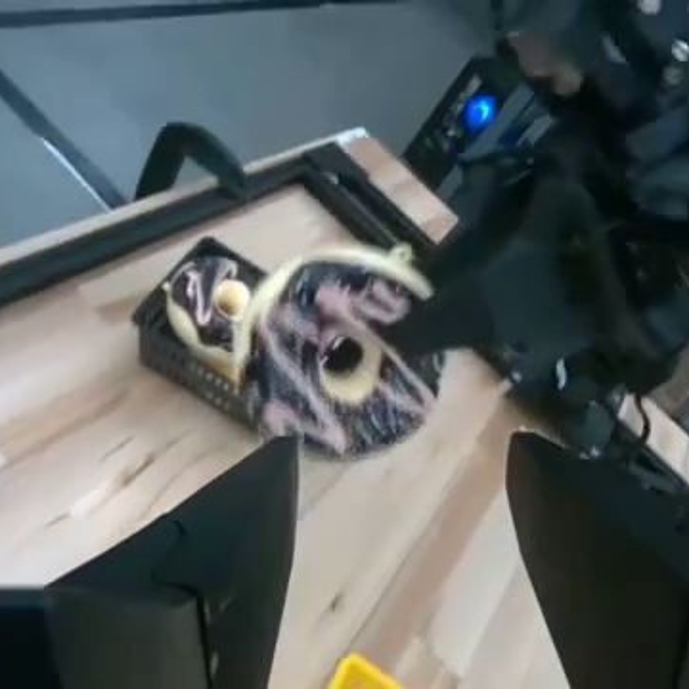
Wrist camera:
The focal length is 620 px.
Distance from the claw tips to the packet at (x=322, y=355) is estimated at 4.7 inches.
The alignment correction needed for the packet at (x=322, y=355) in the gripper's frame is 0.9 inches to the left and 0.9 inches down.
